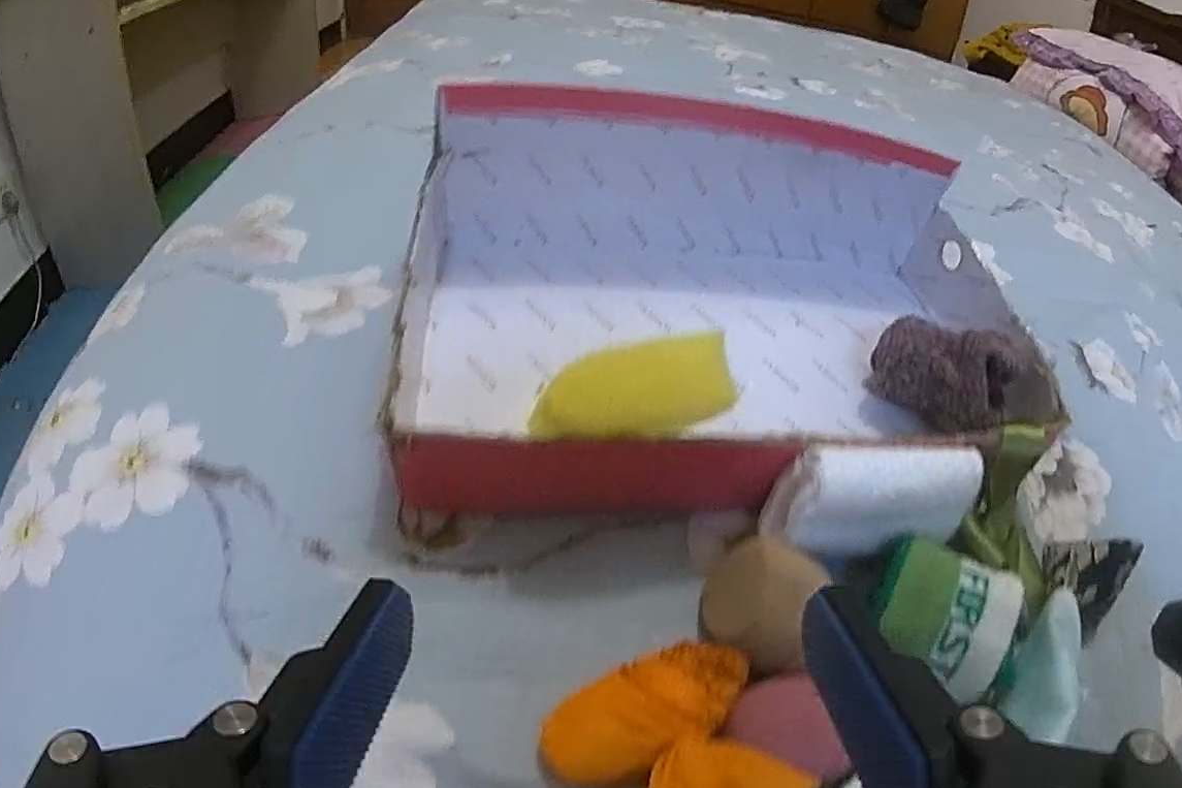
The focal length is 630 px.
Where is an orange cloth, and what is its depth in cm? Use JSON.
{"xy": [680, 731], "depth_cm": 15.4}
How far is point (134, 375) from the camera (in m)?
0.240
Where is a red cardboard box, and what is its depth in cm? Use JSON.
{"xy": [588, 474], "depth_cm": 20.0}
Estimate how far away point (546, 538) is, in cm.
21.7
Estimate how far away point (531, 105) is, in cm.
26.0
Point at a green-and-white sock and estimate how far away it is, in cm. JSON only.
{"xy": [961, 627], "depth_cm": 17.6}
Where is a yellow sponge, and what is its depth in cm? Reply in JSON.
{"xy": [641, 388], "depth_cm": 18.2}
